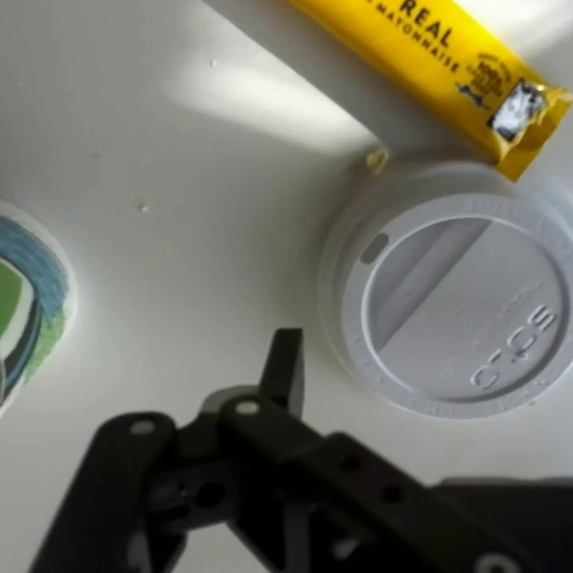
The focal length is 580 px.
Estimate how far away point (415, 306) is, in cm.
19.3
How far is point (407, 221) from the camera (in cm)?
18.1
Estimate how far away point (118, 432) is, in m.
0.105
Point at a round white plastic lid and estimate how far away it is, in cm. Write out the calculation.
Pixel: (472, 302)
Edge pixels: (405, 408), (505, 180)
Size in pixels = √((505 − 405)² + (408 − 180)²) = 249 px
True size ≈ 8.3 cm
Depth = focal length × true size / size in pixels = 580 × 8.3 / 249 = 19.3 cm
